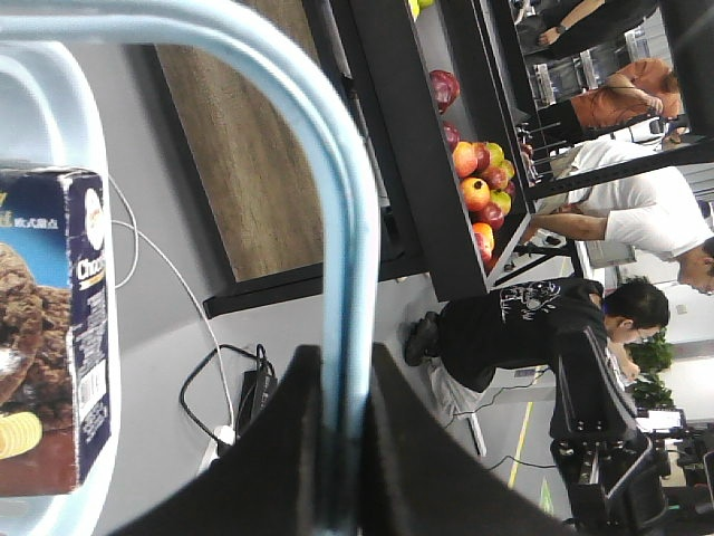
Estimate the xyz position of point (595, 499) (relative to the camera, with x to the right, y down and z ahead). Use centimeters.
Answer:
(15.4, 15.7, 33.8)

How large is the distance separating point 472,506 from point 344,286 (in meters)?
0.04

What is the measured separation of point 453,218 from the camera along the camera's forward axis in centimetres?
106.2

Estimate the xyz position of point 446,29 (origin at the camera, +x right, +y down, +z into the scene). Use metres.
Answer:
(0.301, -0.620, 1.601)

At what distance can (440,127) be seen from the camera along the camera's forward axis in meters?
1.03

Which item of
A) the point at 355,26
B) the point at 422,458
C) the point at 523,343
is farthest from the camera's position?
the point at 523,343

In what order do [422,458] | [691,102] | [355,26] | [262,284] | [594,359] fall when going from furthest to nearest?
[691,102], [262,284], [355,26], [594,359], [422,458]

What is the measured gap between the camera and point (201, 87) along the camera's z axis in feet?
4.25

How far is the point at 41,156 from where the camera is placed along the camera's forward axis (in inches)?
8.64

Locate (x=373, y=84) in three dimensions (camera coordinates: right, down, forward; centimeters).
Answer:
(5.8, -30.8, 106.6)

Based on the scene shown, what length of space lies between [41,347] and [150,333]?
1132 millimetres

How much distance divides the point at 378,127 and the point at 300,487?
3.452 feet

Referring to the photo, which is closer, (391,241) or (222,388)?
(391,241)

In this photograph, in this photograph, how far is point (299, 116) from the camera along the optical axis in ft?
0.28

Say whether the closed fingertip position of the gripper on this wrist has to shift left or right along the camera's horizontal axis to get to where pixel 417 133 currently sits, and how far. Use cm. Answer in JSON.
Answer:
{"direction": "right", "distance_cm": 14.3}

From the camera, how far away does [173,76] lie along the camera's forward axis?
1324mm

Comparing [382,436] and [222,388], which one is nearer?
[382,436]

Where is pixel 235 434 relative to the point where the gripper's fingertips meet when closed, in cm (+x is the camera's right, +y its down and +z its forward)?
(-28.4, 47.8, 134.2)

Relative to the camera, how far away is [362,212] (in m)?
0.09

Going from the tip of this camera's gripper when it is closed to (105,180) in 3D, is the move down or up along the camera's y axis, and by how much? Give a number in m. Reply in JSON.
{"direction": "up", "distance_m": 0.057}

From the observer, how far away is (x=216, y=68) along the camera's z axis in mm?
1266

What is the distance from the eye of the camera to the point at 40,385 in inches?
8.17

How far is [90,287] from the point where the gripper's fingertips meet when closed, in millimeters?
144

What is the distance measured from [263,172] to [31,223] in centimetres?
111.0

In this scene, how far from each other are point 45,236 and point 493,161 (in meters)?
1.39

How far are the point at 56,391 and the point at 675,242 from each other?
2355 mm
